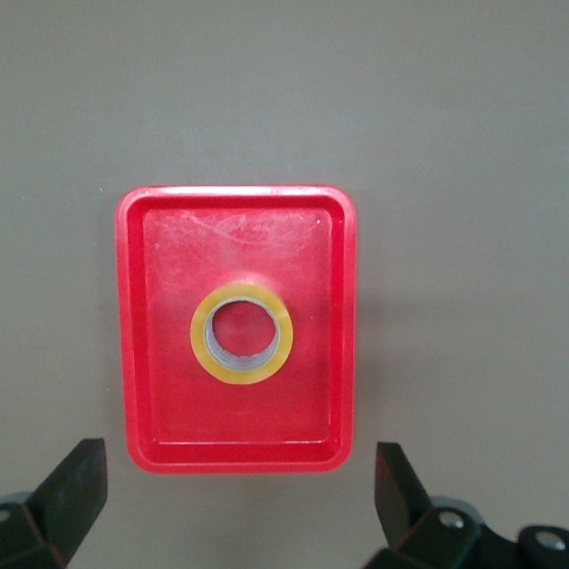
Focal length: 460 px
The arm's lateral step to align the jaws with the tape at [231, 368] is 0.034 metres left.
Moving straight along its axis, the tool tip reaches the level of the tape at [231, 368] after 0.333 metres.
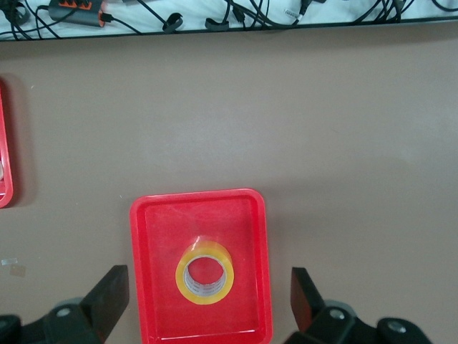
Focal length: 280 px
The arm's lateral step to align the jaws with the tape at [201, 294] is 0.043 metres left.
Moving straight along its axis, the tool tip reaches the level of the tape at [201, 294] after 0.348 metres.
